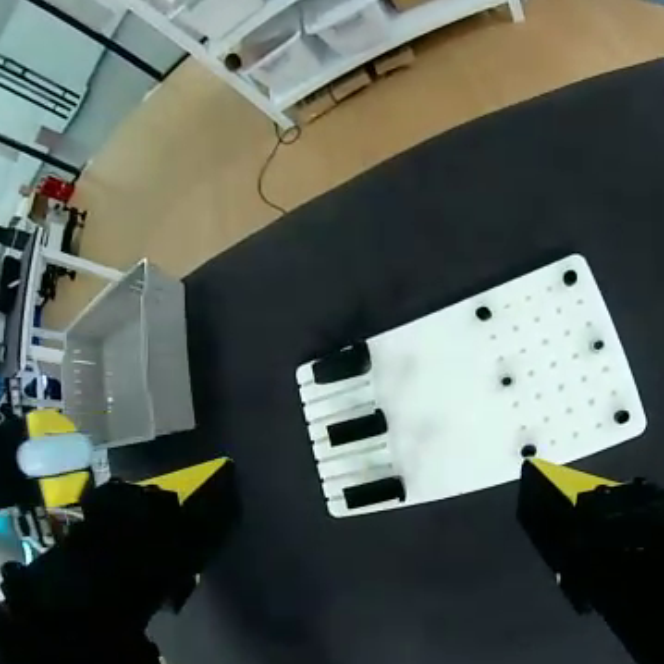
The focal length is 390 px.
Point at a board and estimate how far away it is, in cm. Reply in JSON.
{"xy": [431, 389], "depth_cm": 33.4}
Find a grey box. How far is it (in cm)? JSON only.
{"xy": [128, 359], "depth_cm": 56.9}
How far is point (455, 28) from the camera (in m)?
1.326
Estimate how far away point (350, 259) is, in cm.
40.1
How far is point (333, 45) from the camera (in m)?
1.205
